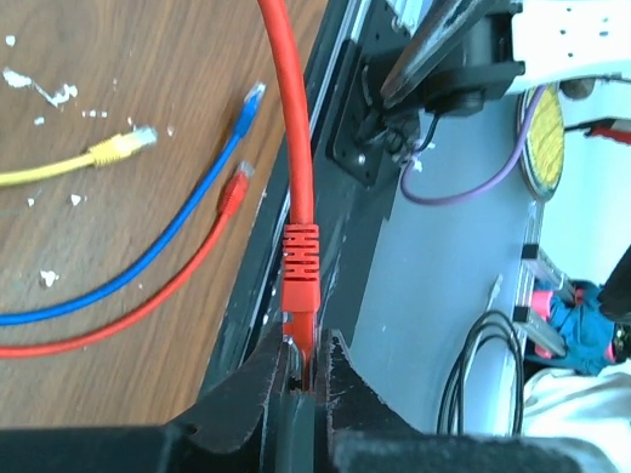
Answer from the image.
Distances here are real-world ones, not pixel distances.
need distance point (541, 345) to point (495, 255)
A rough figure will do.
Around 28 centimeters

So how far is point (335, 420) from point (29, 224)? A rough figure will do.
Around 25 centimeters

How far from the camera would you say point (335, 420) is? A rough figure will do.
Around 7 centimeters

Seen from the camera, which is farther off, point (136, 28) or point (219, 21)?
Point (219, 21)

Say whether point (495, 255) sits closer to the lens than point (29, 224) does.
No

